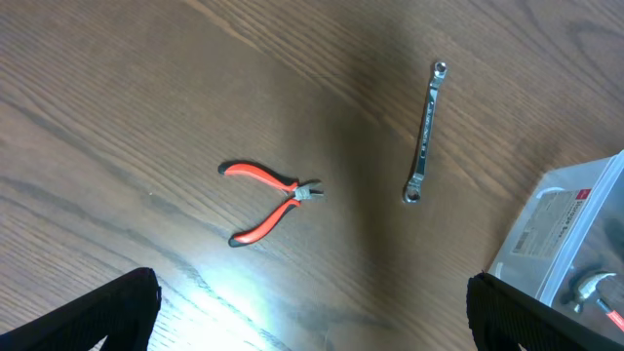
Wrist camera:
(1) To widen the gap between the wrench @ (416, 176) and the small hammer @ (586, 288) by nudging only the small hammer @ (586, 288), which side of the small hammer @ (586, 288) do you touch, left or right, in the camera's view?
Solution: left
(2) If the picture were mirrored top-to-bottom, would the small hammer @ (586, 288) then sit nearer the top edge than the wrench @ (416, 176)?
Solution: yes
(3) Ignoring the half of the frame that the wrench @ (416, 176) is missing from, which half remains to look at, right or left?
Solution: right
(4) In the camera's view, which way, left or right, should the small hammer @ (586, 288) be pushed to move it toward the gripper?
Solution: left
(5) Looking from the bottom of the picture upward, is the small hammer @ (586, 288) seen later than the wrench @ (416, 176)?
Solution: no
